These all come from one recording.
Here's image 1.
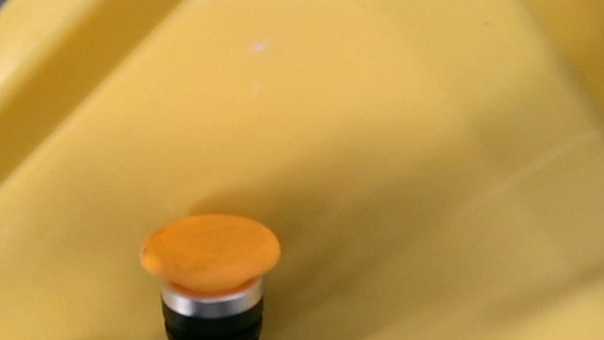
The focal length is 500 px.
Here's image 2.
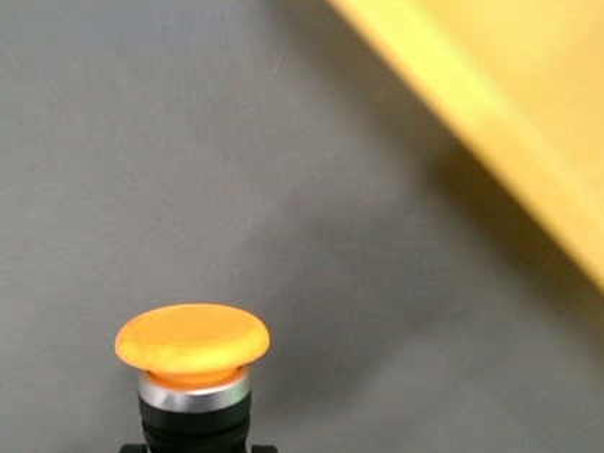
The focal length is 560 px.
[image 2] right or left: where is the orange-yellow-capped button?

left

